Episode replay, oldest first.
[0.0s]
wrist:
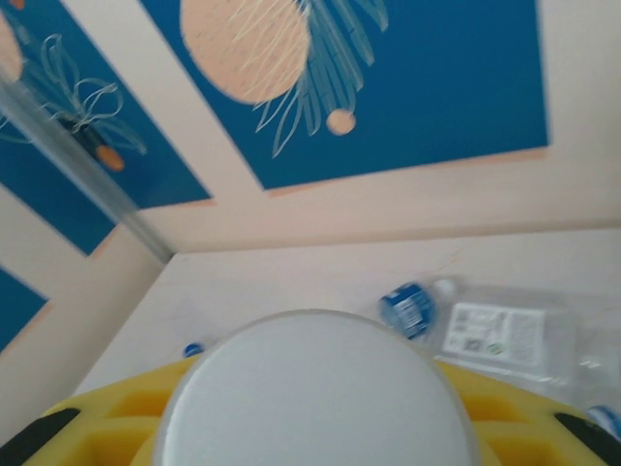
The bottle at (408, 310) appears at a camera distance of 17.1 inches.
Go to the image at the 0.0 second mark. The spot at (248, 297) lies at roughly 26.3 inches from the camera.
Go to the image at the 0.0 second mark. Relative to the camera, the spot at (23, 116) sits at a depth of 27.3 inches.
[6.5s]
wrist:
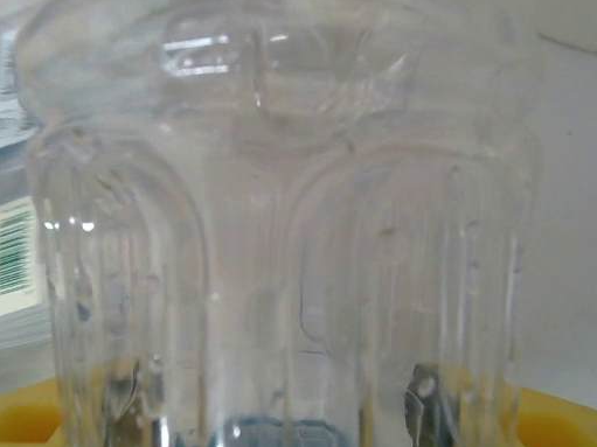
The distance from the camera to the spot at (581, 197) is 6.1 inches.
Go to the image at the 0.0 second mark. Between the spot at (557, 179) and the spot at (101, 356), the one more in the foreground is the spot at (557, 179).
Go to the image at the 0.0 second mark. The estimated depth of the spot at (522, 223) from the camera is 19.9 inches.
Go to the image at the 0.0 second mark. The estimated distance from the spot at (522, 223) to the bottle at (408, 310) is 8.3 inches.
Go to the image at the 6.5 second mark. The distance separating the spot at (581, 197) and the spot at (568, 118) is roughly 1.2 inches.
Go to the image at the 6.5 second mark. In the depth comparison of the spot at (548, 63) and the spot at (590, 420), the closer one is the spot at (590, 420).
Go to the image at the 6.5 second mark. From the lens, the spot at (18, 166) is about 6.7 inches away.
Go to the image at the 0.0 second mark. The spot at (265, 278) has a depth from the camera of 27.0 inches.
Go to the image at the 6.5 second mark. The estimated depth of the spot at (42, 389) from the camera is 2.9 inches.
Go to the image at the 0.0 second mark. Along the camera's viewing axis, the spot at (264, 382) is 2.4 inches out.
